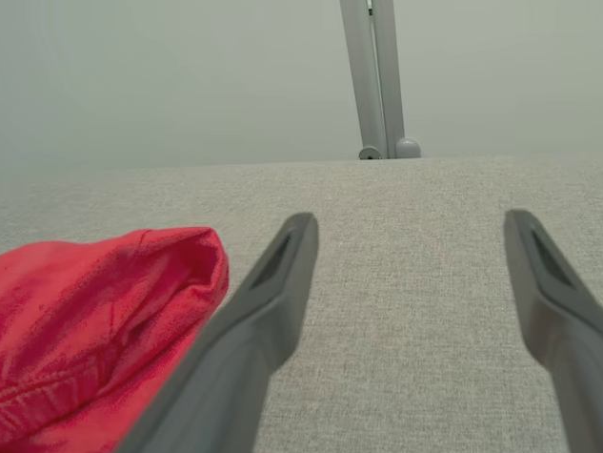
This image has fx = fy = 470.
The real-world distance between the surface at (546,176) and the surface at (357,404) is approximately 24.3 cm.
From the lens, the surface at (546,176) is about 34.8 cm away.
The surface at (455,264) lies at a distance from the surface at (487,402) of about 9.4 cm.
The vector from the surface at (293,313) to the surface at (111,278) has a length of 13.2 cm.
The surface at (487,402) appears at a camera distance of 20.7 cm.
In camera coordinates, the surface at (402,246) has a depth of 30.8 cm.
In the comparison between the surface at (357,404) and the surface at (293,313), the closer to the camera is the surface at (293,313).
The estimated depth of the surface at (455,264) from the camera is 28.1 cm.
